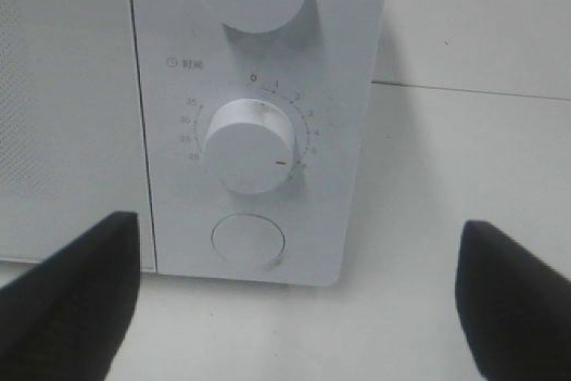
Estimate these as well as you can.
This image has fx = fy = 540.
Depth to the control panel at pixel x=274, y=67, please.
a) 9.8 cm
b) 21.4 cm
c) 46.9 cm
b
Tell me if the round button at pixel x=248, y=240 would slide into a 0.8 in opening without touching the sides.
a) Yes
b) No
b
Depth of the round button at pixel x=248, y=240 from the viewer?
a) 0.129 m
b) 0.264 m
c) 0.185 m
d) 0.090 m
b
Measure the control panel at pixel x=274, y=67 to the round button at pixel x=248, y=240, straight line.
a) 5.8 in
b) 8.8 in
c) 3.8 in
c
